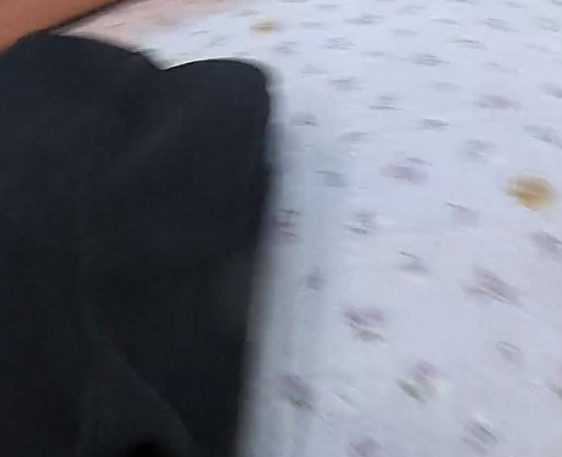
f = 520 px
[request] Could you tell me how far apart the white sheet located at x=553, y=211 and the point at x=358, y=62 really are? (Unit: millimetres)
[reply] roughly 146 millimeters
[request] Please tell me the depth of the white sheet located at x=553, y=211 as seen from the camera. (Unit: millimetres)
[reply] roughly 192 millimeters
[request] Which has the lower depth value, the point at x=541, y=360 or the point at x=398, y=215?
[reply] the point at x=541, y=360
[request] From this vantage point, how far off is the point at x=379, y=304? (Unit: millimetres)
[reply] roughly 185 millimeters
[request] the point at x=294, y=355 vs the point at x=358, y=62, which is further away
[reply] the point at x=358, y=62
